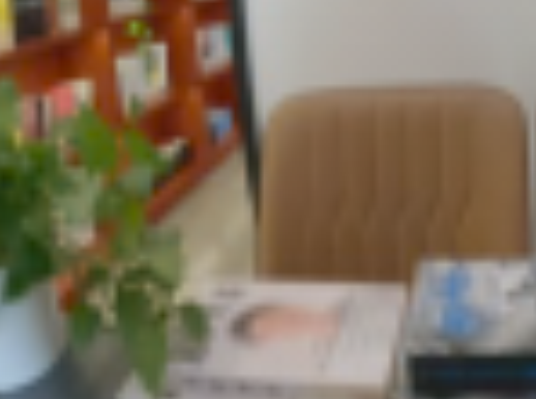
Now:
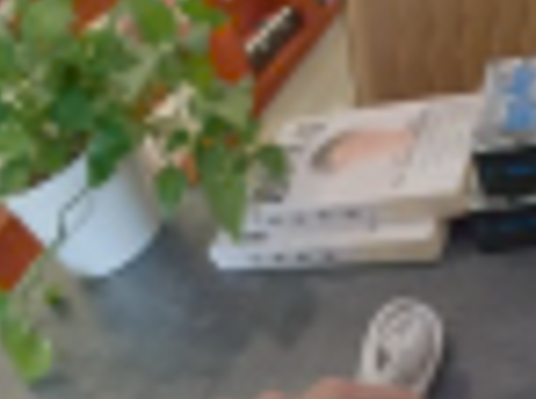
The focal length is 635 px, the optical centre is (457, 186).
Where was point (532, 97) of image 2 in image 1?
[465, 304]
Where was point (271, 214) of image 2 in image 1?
[187, 374]
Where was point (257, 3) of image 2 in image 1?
[153, 129]
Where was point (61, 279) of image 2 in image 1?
out of view
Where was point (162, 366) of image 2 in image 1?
out of view
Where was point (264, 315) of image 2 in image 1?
out of view
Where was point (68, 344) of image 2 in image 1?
out of view
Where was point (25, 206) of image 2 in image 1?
out of view
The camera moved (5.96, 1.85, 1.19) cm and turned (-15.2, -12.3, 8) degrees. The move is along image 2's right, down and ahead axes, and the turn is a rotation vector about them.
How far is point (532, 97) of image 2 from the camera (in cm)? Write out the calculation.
Same point in image 1: (465, 304)
Lens distortion: small
With the camera's turn undone = (465, 304) rotated by (15.2, 12.3, -8) degrees = (608, 123)
Disparity in x = 608 − 532 = 76 px
Pixels from centre = 608 − 457 = 151 px
Depth = (focal length × move right − pixels from centre × move ahead) ÷ disparity = (635 × 5.96 − 151 × 1.19) ÷ 76 = (3784.6 − 179.69) ÷ 76 = 3604.91 ÷ 76 = 47.4 cm
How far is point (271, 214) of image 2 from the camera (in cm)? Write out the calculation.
Same point in image 1: (187, 374)
Lens distortion: too large to triangulate
Estimated depth ≈ 52.1 cm
